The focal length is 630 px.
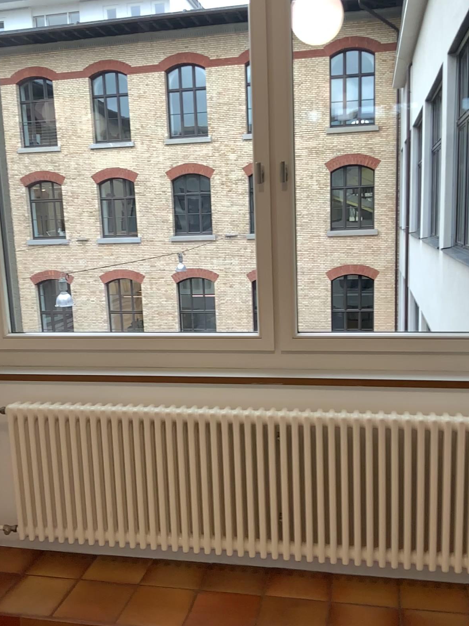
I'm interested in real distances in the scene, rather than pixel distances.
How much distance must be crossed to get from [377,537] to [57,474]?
1329mm

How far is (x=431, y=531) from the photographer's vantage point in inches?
92.2

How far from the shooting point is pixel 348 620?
87.2 inches

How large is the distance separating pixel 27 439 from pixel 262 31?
6.13ft

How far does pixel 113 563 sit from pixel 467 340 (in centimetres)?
172

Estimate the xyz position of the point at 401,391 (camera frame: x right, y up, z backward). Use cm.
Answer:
(65, -30, -243)

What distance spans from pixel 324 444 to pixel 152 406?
27.8 inches

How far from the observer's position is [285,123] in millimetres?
2422

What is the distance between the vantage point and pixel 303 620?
2.22 m

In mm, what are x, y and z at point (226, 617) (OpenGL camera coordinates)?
(-28, -1091, -2249)

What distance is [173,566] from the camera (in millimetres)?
2642

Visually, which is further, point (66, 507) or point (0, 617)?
point (66, 507)

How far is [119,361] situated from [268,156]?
1.04 m

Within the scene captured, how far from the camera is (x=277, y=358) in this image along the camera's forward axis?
2546mm

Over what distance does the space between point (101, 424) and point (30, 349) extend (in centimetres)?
49

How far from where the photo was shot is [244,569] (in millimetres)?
2591

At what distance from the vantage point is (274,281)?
2503 millimetres

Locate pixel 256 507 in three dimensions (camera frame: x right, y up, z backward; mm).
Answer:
(86, -770, -2488)

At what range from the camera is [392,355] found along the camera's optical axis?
96.9 inches
